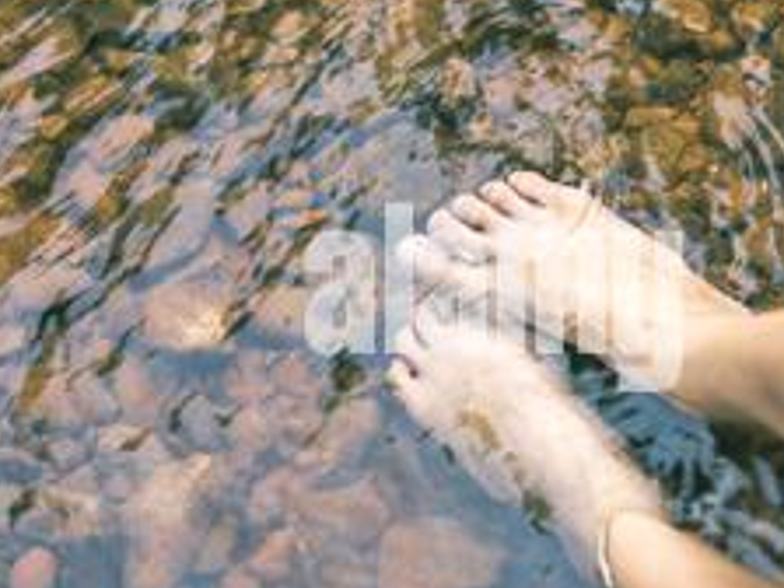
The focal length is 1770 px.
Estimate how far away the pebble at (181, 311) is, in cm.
224.8
